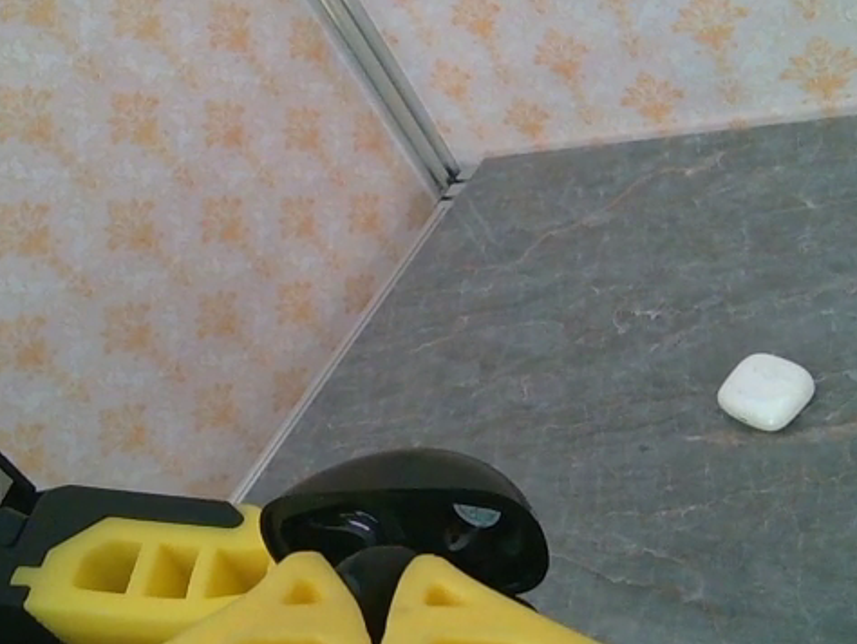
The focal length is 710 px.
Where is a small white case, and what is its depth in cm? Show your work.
Location: (767, 389)
Opposite edges: (735, 369), (797, 413)
Span in pixels = sqrt((797 - 735)^2 + (413 - 369)^2) = 76 px
Real span ≈ 4.2 cm
Depth = focal length * real span / span in pixels = 710 * 4.2 / 76 = 39.2 cm
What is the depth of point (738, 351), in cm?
46.3
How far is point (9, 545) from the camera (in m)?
0.127
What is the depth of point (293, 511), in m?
0.115
